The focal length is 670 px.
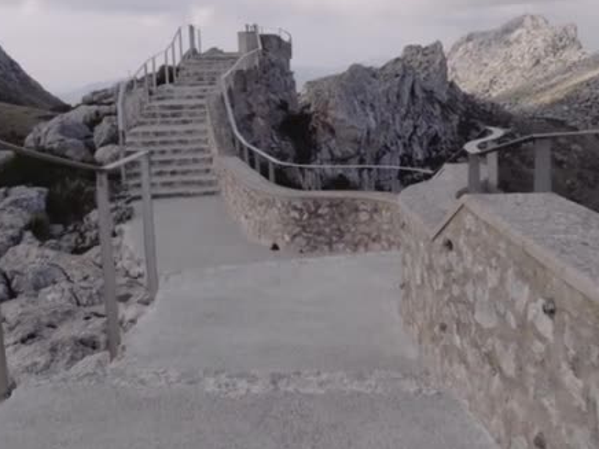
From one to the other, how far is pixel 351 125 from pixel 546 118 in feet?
95.3

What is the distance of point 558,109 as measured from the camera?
210 feet

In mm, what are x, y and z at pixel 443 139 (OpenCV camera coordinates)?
(6196, -3685, 29469)

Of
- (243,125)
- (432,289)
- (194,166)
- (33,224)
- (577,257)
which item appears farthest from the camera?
(243,125)

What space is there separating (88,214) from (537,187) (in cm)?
903

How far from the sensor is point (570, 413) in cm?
185

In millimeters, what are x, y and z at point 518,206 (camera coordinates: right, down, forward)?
(817, -67, 2557)

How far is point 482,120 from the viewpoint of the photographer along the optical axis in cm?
3489

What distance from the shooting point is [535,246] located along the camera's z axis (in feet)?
6.82

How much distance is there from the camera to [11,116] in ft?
103

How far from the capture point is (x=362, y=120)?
2473cm

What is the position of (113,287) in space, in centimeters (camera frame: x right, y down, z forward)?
(-103, 35, 366)

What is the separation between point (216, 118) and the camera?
14.1 metres

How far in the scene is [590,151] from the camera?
47.3 metres

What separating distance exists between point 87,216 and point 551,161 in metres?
9.00

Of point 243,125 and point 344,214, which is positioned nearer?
point 344,214

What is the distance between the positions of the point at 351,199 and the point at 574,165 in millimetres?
39251

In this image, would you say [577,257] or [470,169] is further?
[470,169]

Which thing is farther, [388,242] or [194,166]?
[194,166]

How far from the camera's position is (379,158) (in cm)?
2582

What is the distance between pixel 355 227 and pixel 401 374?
5145mm

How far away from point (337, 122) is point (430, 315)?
20.6m

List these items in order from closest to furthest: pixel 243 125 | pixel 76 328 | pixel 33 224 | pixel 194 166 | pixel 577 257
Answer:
pixel 577 257 → pixel 76 328 → pixel 33 224 → pixel 194 166 → pixel 243 125
